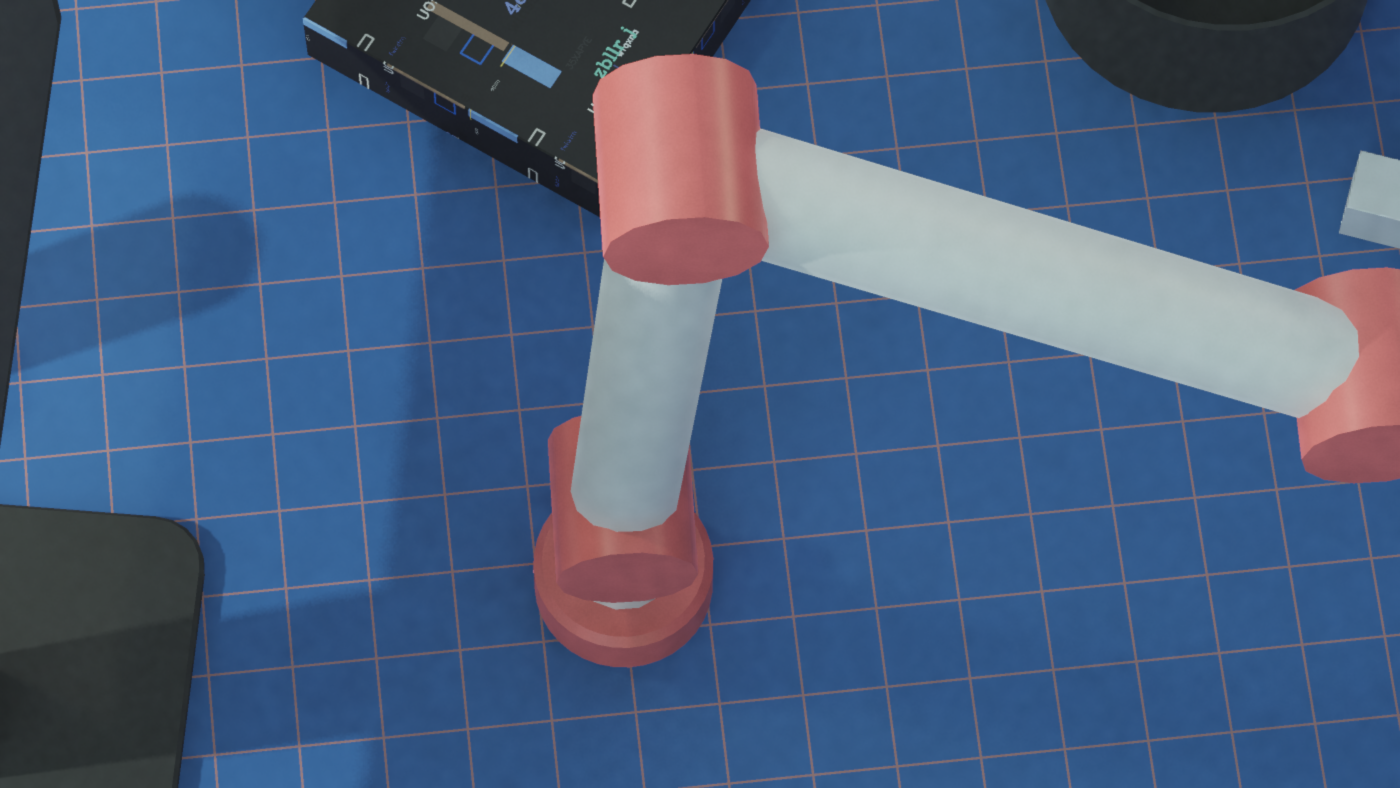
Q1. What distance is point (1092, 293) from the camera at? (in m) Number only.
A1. 2.03

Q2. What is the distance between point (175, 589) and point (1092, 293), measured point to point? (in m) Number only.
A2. 0.56

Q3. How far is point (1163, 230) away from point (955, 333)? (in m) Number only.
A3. 0.12

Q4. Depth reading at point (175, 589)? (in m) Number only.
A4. 2.40

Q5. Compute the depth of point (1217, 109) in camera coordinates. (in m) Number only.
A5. 2.51

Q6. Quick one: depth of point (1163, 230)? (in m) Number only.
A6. 2.49

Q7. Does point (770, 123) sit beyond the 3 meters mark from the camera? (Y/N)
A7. N.

